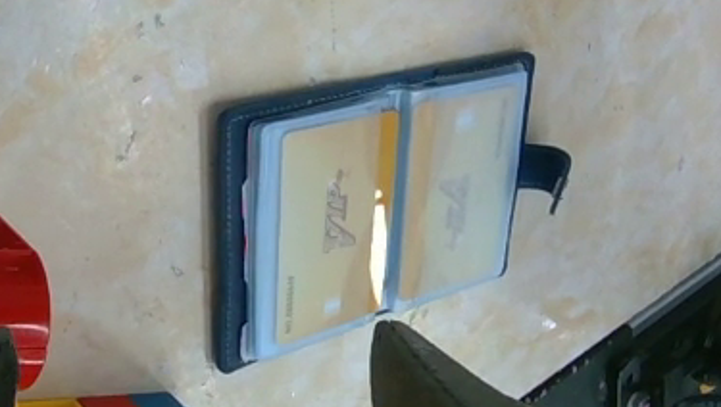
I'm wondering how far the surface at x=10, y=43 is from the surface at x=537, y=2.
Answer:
227 mm.
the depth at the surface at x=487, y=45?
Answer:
358 mm.
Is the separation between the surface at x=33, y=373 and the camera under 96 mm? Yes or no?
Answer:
No.
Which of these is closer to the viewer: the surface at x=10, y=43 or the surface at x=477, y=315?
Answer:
The surface at x=10, y=43.
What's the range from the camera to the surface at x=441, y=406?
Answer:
110 mm.
